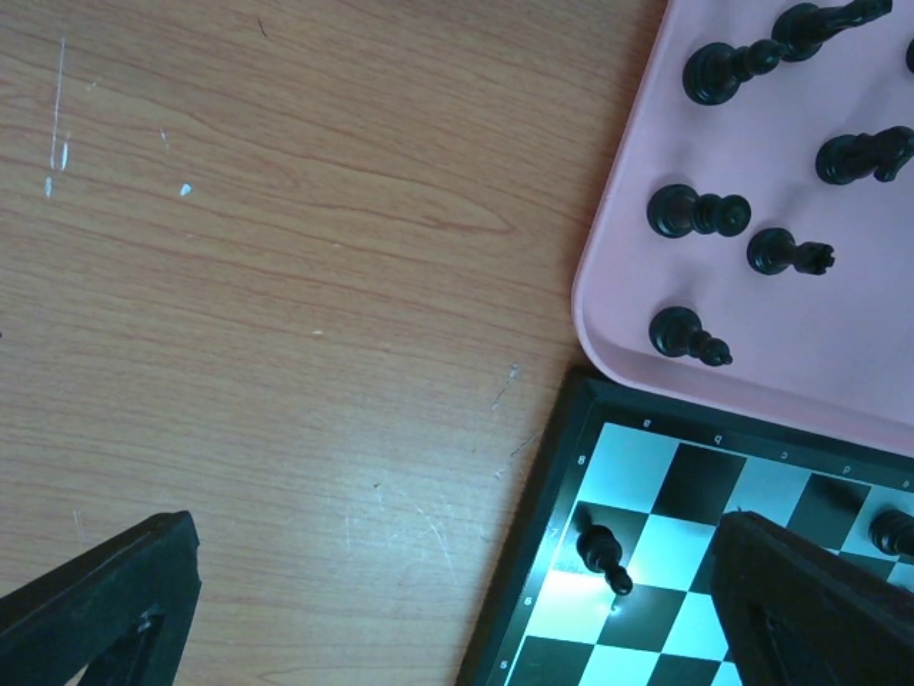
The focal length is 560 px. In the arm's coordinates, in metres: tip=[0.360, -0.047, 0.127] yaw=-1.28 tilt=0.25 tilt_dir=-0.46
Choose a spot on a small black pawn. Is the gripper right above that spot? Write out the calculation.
Small black pawn: pixel (677, 335)
Where the gripper would land: (401, 363)
Gap right in the image ≈ 0.102 m
Gap up in the image ≈ 0.009 m
Image right, in the arm's axes = (cos(yaw), sin(yaw)) = (cos(-1.28), sin(-1.28)) = (0.287, -0.958)
Image up, in the arm's axes = (-sin(yaw), cos(yaw)) = (0.958, 0.287)
Move = gap right × image right + gap up × image up = 0.102 × (0.287, -0.958) + 0.009 × (0.958, 0.287) = (0.038, -0.095) m
Goal = tip + move = (0.360, -0.047) + (0.038, -0.095) = (0.398, -0.142) m
Length of the move = √(0.038² + (-0.095)²) = 0.102 m
Lined up (within 0.02 m)? 0.102 ≥ 0.02, so no
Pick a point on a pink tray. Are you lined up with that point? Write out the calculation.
Pink tray: pixel (820, 343)
Where the gripper would land: (401, 363)
Gap right in the image ≈ 0.170 m
Gap up in the image ≈ 0.001 m
Image right, in the arm's axes = (cos(yaw), sin(yaw)) = (cos(-1.28), sin(-1.28)) = (0.287, -0.958)
Image up, in the arm's axes = (-sin(yaw), cos(yaw)) = (0.958, 0.287)
Move = gap right × image right + gap up × image up = 0.170 × (0.287, -0.958) + 0.001 × (0.958, 0.287) = (0.050, -0.163) m
Goal = tip + move = (0.360, -0.047) + (0.050, -0.163) = (0.410, -0.210) m
Length of the move = √(0.050² + (-0.163)²) = 0.170 m
Lined up (within 0.02 m)? 0.170 ≥ 0.02, so no
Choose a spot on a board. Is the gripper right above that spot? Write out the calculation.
Board: pixel (646, 465)
Where the gripper would land: (401, 363)
Gap right in the image ≈ 0.091 m
Gap up in the image ≈ -0.041 m
Image right, in the arm's axes = (cos(yaw), sin(yaw)) = (cos(-1.28), sin(-1.28)) = (0.287, -0.958)
Image up, in the arm's axes = (-sin(yaw), cos(yaw)) = (0.958, 0.287)
Move = gap right × image right + gap up × image up = 0.091 × (0.287, -0.958) + (-0.041) × (0.958, 0.287) = (-0.013, -0.099) m
Goal = tip + move = (0.360, -0.047) + (-0.013, -0.099) = (0.347, -0.146) m
Length of the move = √((-0.013)² + (-0.099)²) = 0.100 m
Lined up (within 0.02 m)? 0.100 ≥ 0.02, so no
